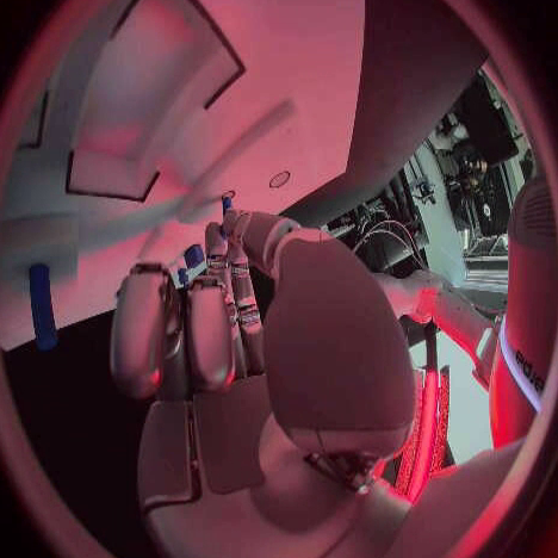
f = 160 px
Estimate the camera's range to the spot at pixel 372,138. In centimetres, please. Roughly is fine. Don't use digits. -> fifteen centimetres
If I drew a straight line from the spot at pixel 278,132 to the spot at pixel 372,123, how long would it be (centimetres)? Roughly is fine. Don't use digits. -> eleven centimetres
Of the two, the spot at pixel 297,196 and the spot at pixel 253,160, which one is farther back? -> the spot at pixel 297,196
